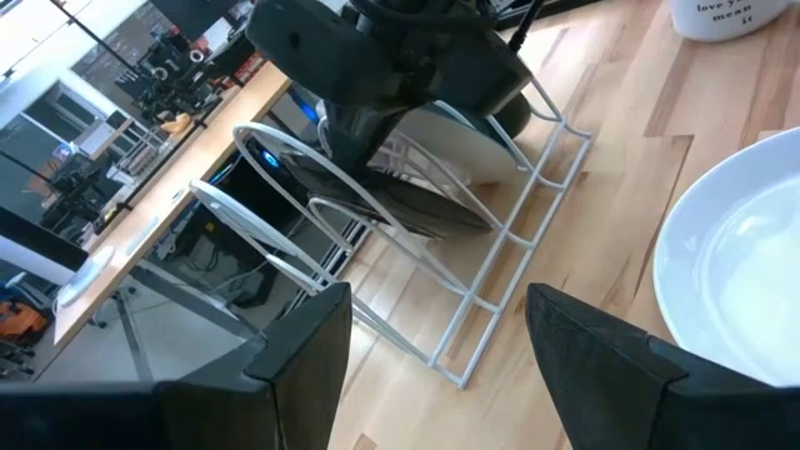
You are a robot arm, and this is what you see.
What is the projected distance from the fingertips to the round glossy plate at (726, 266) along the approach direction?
15.2 cm
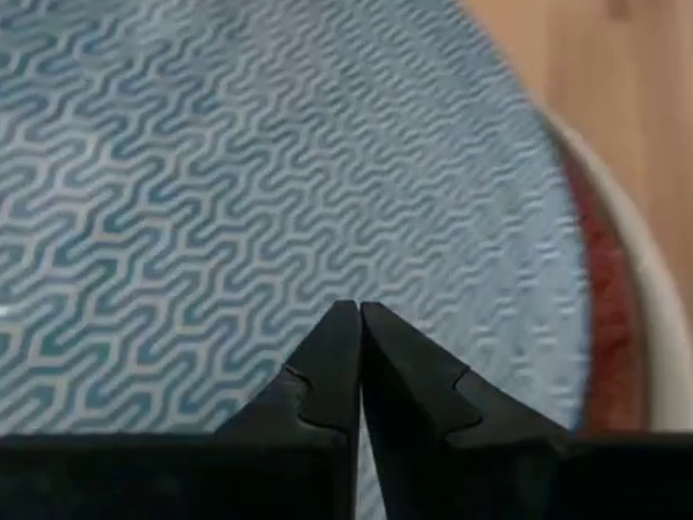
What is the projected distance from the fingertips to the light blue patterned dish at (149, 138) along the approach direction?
2.5 cm
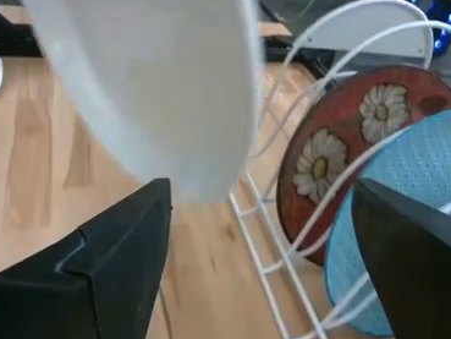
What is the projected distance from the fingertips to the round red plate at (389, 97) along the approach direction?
26.2 cm
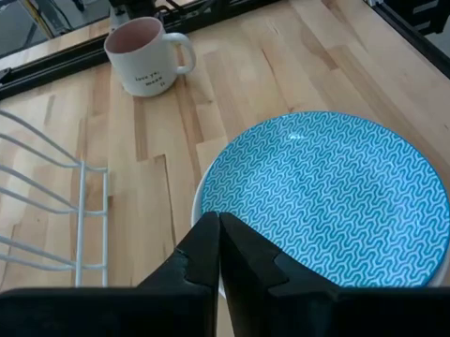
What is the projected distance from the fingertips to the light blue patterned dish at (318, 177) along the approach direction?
19.7 cm
